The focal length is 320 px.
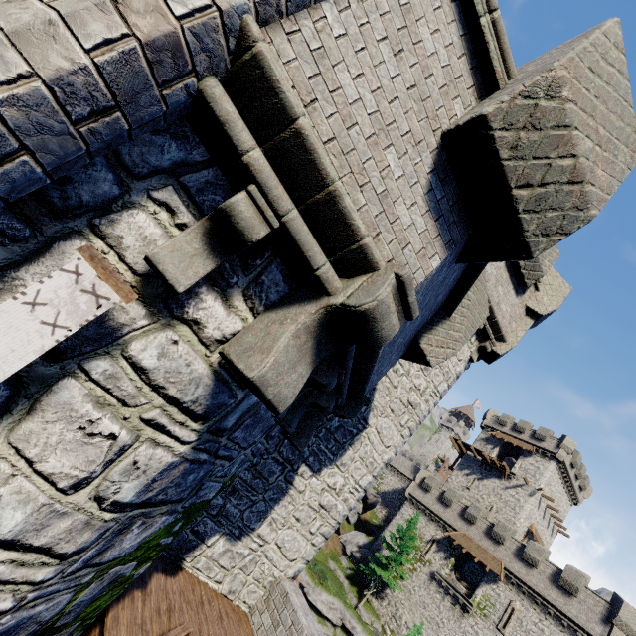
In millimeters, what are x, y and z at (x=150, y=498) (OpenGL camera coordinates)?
(-1450, -1562, -2754)

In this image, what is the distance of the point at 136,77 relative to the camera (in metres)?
1.66

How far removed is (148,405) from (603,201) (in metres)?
4.29

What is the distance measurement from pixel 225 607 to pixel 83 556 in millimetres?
5911

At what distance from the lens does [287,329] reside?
7.74 ft

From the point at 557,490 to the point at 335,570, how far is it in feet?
98.6

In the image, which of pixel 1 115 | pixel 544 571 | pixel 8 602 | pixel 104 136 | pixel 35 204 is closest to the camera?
pixel 1 115

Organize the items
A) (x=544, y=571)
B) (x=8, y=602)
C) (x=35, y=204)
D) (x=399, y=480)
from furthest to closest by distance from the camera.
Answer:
(x=399, y=480) > (x=544, y=571) > (x=8, y=602) > (x=35, y=204)

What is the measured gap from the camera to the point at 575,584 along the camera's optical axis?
26.1m

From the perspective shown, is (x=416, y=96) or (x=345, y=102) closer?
(x=345, y=102)

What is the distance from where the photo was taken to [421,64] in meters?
2.61

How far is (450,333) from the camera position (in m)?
5.75

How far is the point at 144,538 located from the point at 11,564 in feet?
4.65

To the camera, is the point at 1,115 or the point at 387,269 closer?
the point at 1,115

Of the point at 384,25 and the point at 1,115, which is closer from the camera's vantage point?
the point at 1,115

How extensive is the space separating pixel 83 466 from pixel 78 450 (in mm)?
121

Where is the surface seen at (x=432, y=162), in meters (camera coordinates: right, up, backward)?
(1.01, 1.37, -2.80)

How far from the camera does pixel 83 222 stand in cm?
201

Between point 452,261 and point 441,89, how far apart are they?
62.7 inches

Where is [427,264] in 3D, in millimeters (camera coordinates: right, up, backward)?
(1009, 489, -2922)

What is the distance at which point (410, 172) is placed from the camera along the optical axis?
8.82 feet

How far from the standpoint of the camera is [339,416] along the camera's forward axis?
534 cm

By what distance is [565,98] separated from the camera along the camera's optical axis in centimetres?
252
